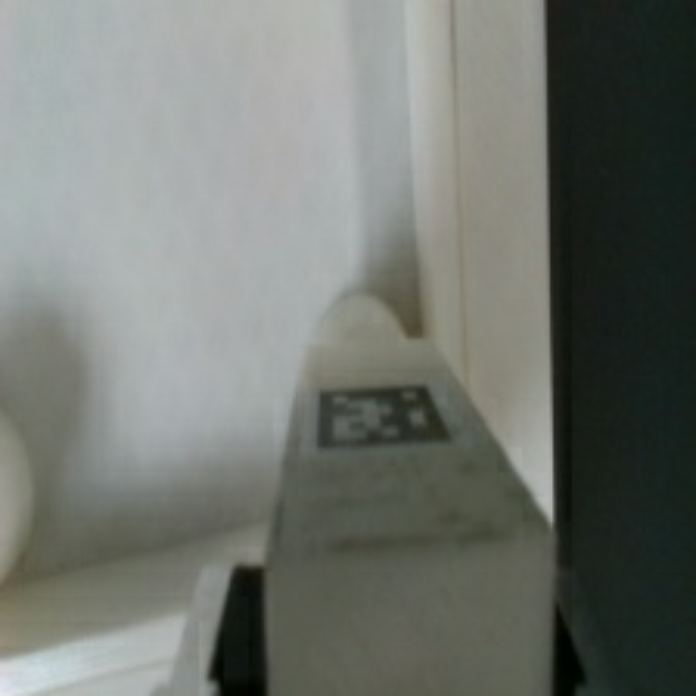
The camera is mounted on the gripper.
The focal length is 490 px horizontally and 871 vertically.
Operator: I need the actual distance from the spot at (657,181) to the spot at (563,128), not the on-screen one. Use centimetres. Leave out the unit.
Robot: 3.1
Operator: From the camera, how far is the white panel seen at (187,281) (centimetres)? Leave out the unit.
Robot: 14.0
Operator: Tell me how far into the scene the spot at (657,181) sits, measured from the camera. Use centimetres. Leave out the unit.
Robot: 14.6
